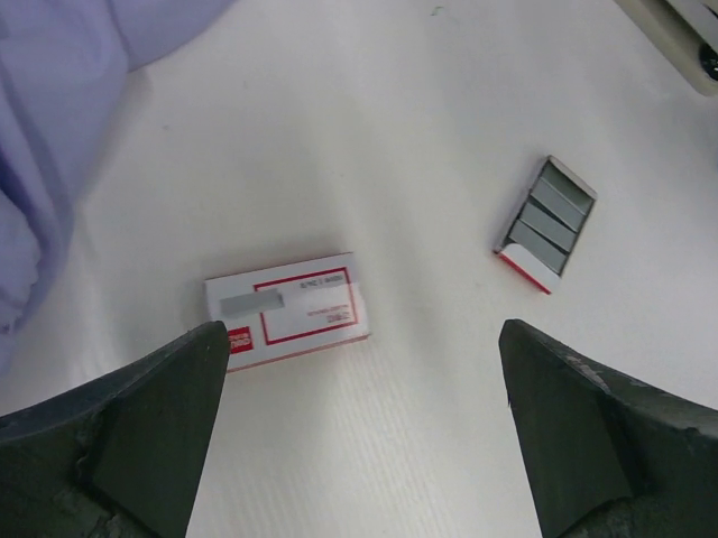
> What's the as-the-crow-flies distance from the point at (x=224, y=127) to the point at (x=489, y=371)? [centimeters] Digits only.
18.0
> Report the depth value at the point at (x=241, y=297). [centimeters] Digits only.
21.1
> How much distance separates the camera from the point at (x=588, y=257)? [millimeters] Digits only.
286
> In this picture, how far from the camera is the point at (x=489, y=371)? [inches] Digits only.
9.9
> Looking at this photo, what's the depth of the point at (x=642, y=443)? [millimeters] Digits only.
71
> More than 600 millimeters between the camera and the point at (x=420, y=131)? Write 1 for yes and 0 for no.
0
